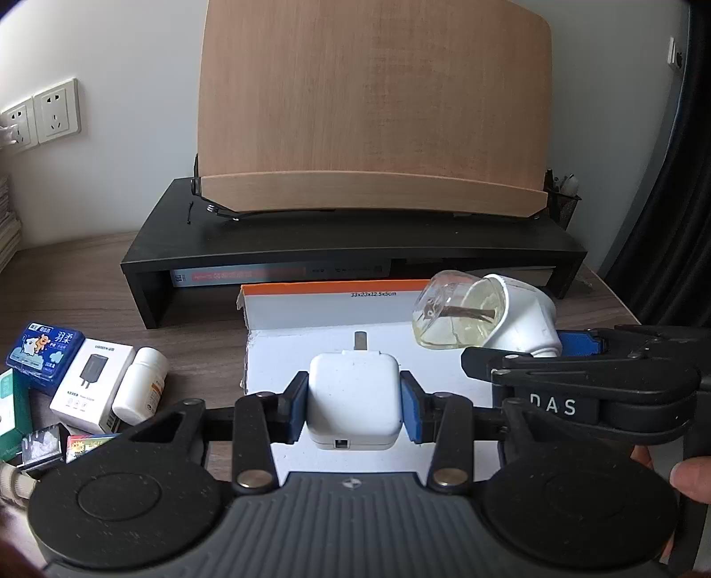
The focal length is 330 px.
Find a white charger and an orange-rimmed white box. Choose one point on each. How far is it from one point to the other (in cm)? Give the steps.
White charger: at (354, 408), depth ≈ 12.7 cm
Orange-rimmed white box: at (294, 322), depth ≈ 28.3 cm
Offset across the image ≈ 5.7 cm
Depth offset = 28.3 − 12.7 = 15.6 cm
Straight-line distance = √(offset across the image² + depth offset²) = √(5.7² + 15.6²) = 16.6 cm
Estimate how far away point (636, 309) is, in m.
0.59
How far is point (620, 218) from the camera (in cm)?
60.2
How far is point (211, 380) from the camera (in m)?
0.24
